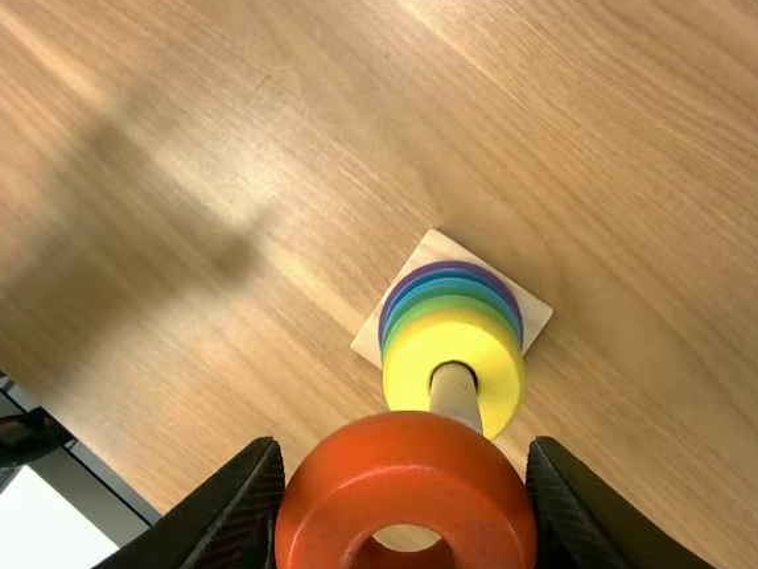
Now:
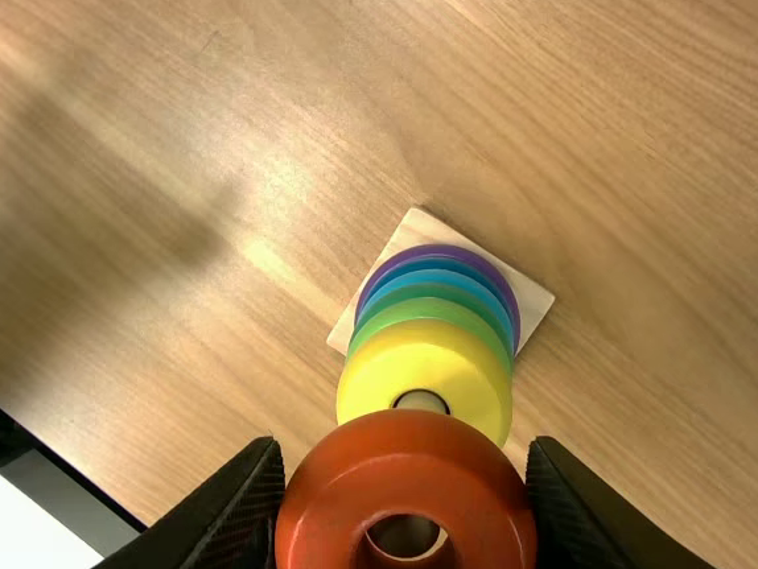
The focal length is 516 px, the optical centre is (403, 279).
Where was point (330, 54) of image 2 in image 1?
[367, 99]
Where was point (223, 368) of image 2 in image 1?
[253, 372]
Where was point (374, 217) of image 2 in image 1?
[397, 239]
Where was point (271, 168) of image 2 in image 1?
[309, 194]
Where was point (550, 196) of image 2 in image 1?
[552, 228]
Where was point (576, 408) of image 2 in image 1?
[571, 417]
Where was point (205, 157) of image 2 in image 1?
[250, 182]
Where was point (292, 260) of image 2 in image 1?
[323, 276]
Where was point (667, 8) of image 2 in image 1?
[653, 76]
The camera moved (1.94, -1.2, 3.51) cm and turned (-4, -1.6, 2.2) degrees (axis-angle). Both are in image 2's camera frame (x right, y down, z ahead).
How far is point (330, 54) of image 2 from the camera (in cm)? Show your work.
Same point in image 1: (367, 99)
Lens distortion: small
Corrected for the turn = (367, 99) rotated by (4, 1.6, -2.2) degrees = (373, 59)
Shift in x = 373 - 330 = 43 px
Pixels from centre = 373 - 403 = -30 px
Depth = (focal length * move right - pixels from centre * move ahead) / shift = (516 * 1.94 - (-30) * 3.51) / 43 = (1001.04 - (-105.3)) / 43 = 1106.34 / 43 = 25.7 cm
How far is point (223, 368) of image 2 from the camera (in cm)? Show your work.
Same point in image 1: (253, 372)
Lens distortion: small
Corrected for the turn = (253, 372) rotated by (4, 1.6, -2.2) degrees = (273, 340)
Shift in x = 273 - 223 = 50 px
Pixels from centre = 273 - 403 = -130 px
Depth = (focal length * move right - pixels from centre * move ahead) / shift = (516 * 1.94 - (-130) * 3.51) / 50 = (1001.04 - (-456.3)) / 50 = 1457.34 / 50 = 29.1 cm
